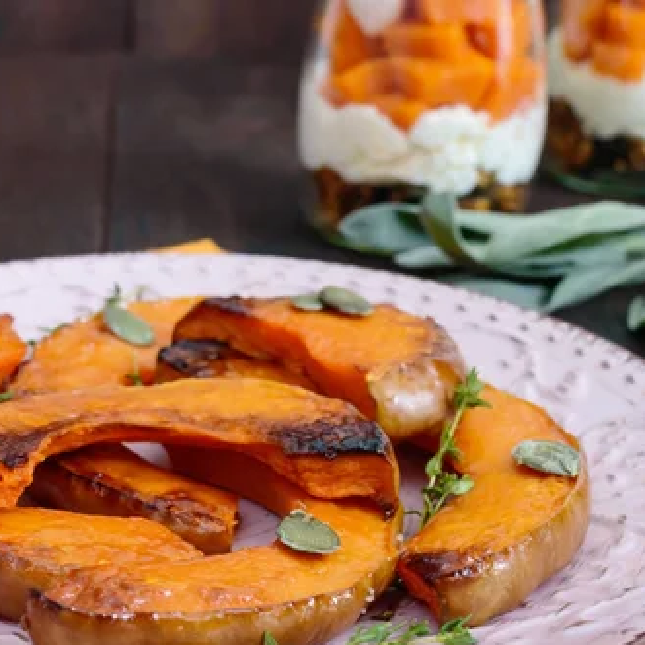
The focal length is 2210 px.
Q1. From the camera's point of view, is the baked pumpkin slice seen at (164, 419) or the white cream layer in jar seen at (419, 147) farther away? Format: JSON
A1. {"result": "white cream layer in jar"}

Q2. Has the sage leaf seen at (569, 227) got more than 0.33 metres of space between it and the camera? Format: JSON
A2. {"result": true}

